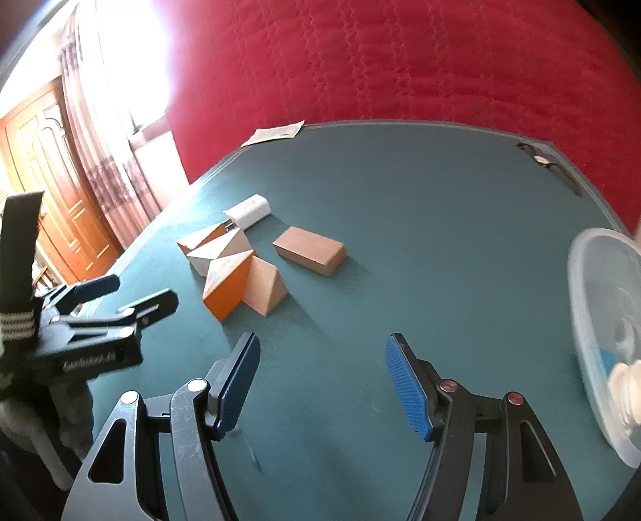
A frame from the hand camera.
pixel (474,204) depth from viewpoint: 220 millimetres.
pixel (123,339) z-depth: 91 millimetres.
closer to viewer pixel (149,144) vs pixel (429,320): Pixel (429,320).
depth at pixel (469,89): 355 millimetres.
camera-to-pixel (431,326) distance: 145 millimetres.
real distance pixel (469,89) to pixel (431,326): 545 millimetres.
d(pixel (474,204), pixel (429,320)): 157 millimetres.
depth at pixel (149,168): 1387 millimetres.
